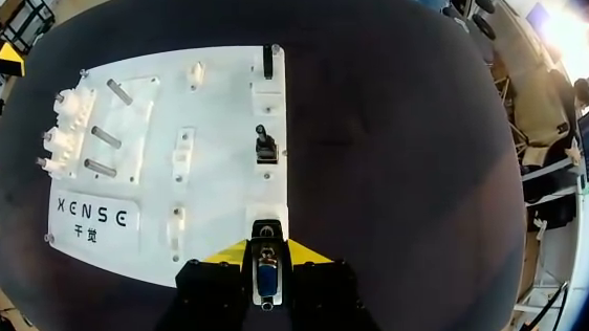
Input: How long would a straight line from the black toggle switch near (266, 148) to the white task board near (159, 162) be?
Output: 10.6 cm
